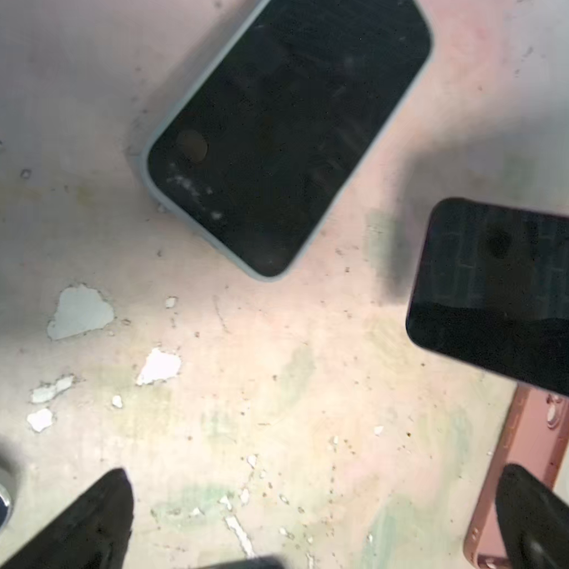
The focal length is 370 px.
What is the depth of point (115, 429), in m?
0.146
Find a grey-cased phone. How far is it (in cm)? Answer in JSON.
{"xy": [288, 93], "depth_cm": 15.5}
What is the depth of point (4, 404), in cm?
12.8
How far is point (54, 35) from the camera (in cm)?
12.5
